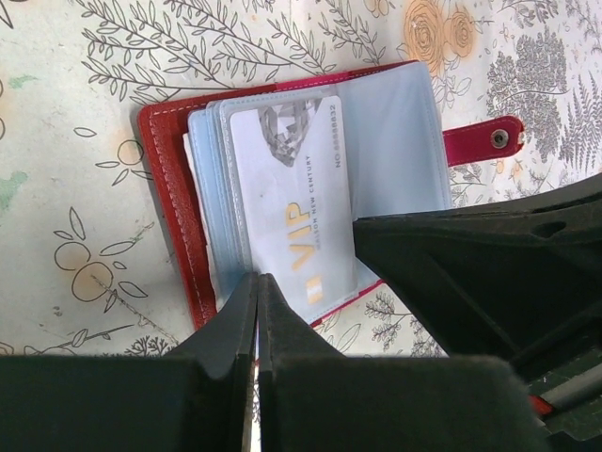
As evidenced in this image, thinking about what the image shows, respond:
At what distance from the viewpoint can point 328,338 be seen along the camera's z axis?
0.19 meters

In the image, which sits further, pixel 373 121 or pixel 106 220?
pixel 373 121

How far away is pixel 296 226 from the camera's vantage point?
6.22 inches

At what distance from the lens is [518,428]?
0.03 metres

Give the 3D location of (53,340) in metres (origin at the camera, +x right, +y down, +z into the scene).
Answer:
(-0.073, 0.034, 0.112)

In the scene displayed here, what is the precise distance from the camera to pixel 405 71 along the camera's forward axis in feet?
0.64

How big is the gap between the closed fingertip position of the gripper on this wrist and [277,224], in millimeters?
22

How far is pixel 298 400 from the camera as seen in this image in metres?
0.03

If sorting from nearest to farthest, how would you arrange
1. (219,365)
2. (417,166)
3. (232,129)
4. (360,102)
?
(219,365)
(232,129)
(360,102)
(417,166)

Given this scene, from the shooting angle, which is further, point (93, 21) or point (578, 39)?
point (578, 39)

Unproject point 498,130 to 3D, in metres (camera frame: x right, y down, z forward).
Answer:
(0.101, -0.049, 0.217)

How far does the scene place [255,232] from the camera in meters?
0.14

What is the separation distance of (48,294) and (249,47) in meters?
0.11

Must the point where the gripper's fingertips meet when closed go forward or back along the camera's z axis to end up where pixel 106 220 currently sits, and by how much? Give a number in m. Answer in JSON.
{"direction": "back", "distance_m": 0.028}

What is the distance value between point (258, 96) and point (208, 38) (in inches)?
1.09

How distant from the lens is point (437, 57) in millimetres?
239

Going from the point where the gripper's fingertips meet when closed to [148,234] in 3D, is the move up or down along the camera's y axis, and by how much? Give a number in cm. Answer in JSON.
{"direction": "up", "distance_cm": 1.8}

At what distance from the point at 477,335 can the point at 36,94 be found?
0.566 feet

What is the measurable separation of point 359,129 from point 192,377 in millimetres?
159

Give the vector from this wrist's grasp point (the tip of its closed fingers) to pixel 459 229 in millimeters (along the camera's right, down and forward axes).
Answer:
(73, -19, 5)

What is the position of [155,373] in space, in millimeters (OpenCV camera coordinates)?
(-12, 12, 31)

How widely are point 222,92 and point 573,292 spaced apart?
0.446 feet

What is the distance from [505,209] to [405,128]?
63 millimetres

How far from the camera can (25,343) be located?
0.352ft

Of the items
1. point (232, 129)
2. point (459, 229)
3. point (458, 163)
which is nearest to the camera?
point (232, 129)

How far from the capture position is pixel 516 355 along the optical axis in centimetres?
14.9

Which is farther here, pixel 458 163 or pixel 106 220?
pixel 458 163
